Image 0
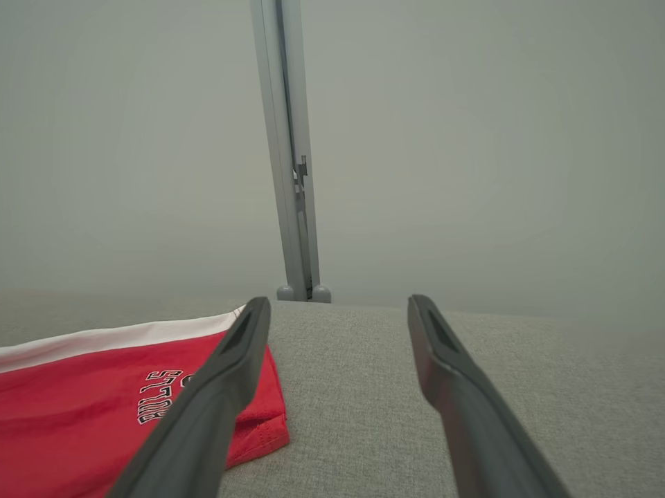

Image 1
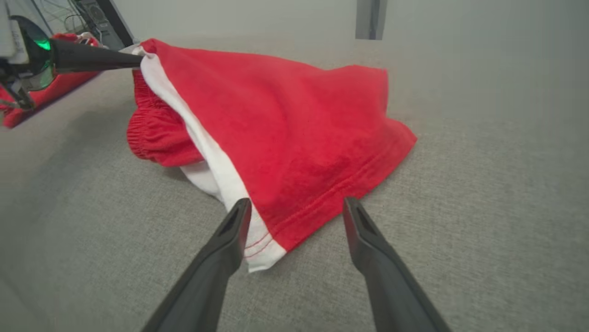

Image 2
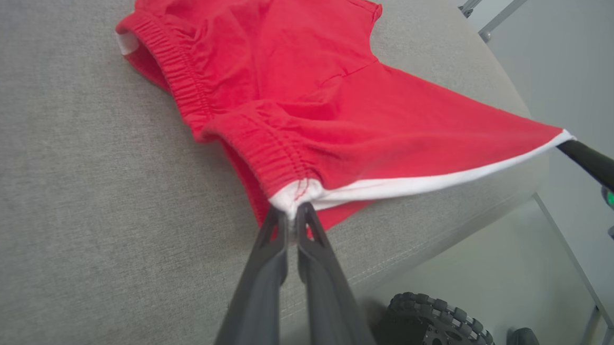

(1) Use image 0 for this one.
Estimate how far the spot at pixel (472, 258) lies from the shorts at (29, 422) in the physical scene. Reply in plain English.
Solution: Measured in 3D, the distance from the shorts at (29, 422) to the spot at pixel (472, 258) is 23.9 in.
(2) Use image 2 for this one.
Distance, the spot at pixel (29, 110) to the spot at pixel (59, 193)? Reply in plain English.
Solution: In the real scene, the spot at pixel (29, 110) and the spot at pixel (59, 193) are separated by 2.3 in, point to point.
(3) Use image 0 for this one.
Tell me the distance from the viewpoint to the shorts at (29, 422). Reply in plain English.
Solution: The scene depth at the shorts at (29, 422) is 8.5 in.
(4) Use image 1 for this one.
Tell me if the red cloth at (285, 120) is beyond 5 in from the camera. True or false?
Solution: True
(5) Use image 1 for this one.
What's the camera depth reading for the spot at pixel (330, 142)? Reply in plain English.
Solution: The camera is separated from the spot at pixel (330, 142) by 5.8 in.
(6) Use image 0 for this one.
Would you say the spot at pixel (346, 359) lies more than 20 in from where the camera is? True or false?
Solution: False
